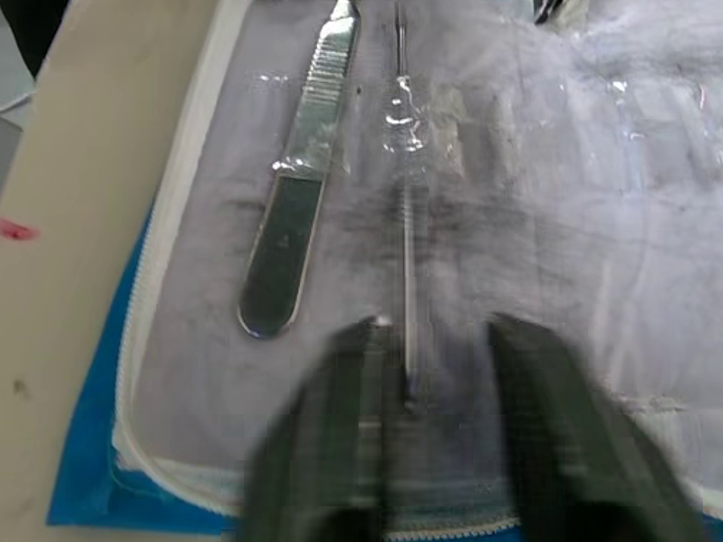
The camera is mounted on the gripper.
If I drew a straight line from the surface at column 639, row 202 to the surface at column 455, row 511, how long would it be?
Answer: The vector from the surface at column 639, row 202 to the surface at column 455, row 511 has a length of 7.7 centimetres.
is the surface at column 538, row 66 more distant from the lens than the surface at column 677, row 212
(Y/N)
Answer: Y
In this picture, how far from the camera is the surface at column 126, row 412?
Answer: The range from the camera to the surface at column 126, row 412 is 10.1 centimetres.
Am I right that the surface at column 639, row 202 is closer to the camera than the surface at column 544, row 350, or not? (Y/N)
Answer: N
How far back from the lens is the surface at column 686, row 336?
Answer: The camera's distance to the surface at column 686, row 336 comes out to 10.5 centimetres.
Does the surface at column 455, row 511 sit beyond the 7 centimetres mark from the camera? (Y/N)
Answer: Y
